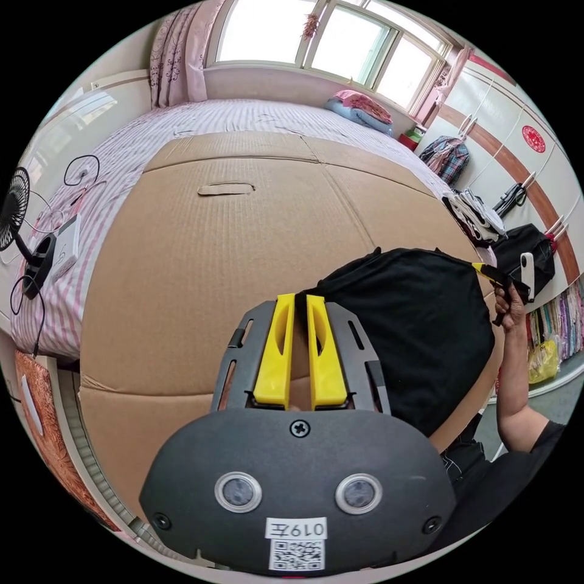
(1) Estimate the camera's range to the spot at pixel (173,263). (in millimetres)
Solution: 218 mm
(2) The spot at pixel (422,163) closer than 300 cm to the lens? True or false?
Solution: true
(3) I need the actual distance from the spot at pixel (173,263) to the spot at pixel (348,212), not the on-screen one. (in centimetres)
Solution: 35.6 cm
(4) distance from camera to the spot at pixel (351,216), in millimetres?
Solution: 343 mm
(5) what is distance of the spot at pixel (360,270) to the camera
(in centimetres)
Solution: 26.5 cm
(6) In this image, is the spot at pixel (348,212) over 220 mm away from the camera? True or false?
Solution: true
